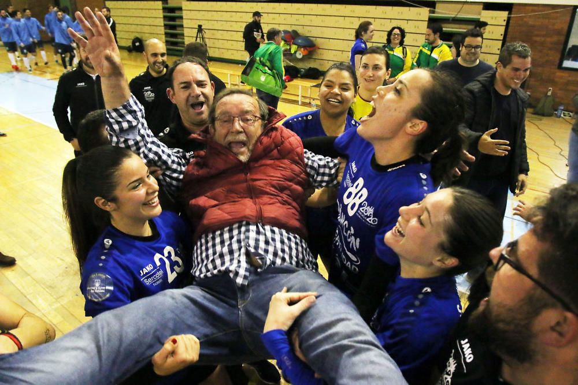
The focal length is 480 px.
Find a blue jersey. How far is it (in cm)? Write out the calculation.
Location: (370, 207)
Edge pixels: (346, 294), (373, 147)
Size in the image = sqrt((373 - 346)^2 + (294 - 147)^2) = 149 px
Real size ≈ 41.5 cm
Distance = focal length * real size / size in the image = 480 * 41.5 / 149 = 133.7 cm
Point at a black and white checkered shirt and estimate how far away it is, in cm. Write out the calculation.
Location: (229, 238)
Edge pixels: (106, 115), (315, 269)
Size in the image = sqrt((315 - 106)^2 + (269 - 115)^2) = 260 px
Real size ≈ 75.7 cm
Distance = focal length * real size / size in the image = 480 * 75.7 / 260 = 139.8 cm
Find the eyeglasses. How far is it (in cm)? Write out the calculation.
Location: (241, 120)
Edge pixels: (215, 121), (260, 119)
Size in the image = sqrt((260 - 215)^2 + (121 - 119)^2) = 45 px
Real size ≈ 14.5 cm
Distance = focal length * real size / size in the image = 480 * 14.5 / 45 = 154.7 cm
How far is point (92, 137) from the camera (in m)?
1.620
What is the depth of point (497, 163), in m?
2.254
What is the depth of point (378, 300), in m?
1.243
